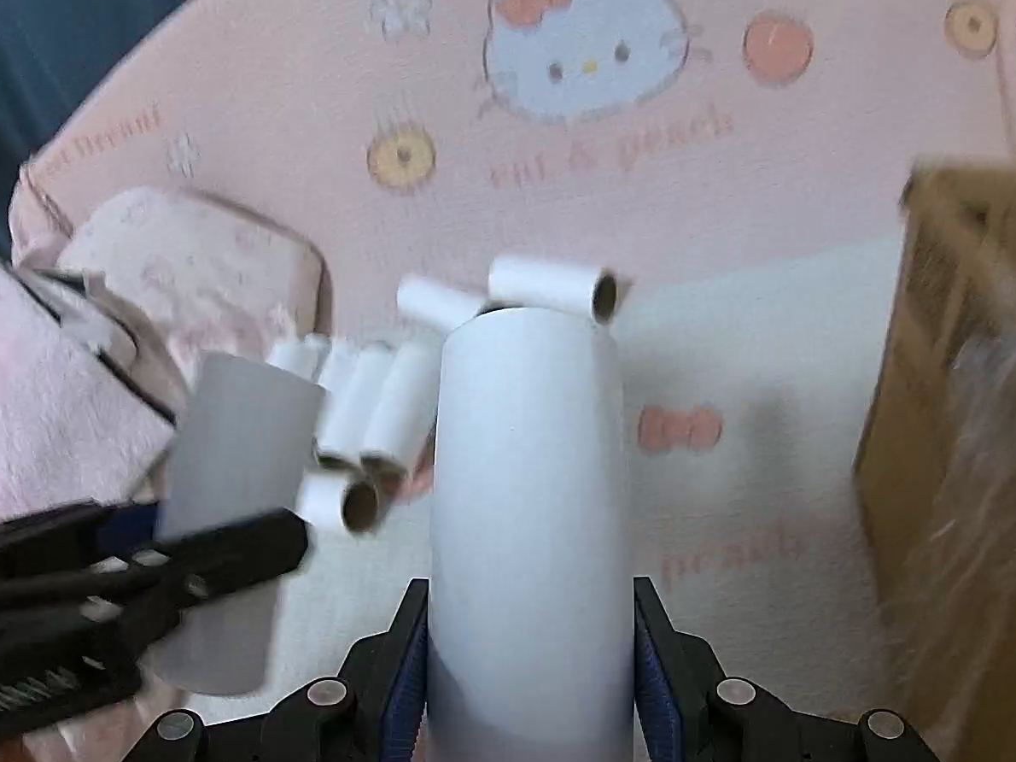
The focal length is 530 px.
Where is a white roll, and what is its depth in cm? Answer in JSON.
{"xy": [529, 600], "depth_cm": 9.3}
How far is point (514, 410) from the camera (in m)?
0.107
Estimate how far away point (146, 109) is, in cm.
36.0
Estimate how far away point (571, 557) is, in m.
0.097
